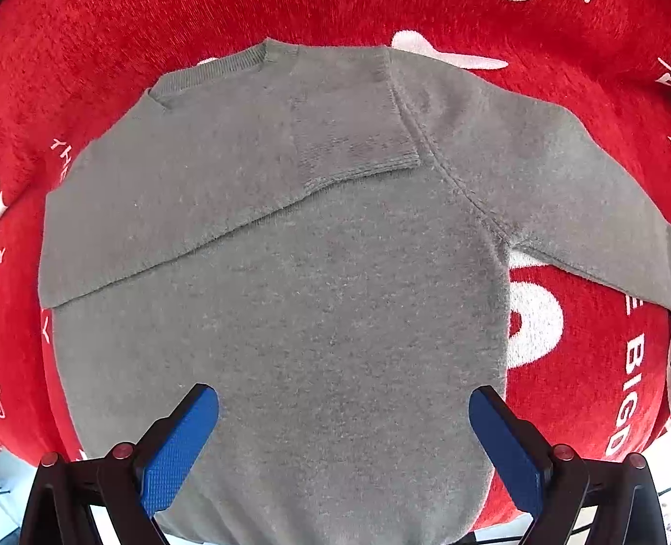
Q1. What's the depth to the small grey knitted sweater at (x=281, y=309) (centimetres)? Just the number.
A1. 18.8

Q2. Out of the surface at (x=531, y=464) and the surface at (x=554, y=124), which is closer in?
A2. surface at (x=531, y=464)

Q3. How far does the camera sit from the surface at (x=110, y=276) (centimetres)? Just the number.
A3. 20.6

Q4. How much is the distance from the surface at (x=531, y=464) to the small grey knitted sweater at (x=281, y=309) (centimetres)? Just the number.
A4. 16.1

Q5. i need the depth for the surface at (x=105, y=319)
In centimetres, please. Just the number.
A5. 20.5

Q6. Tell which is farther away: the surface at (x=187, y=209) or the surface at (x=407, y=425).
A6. surface at (x=187, y=209)

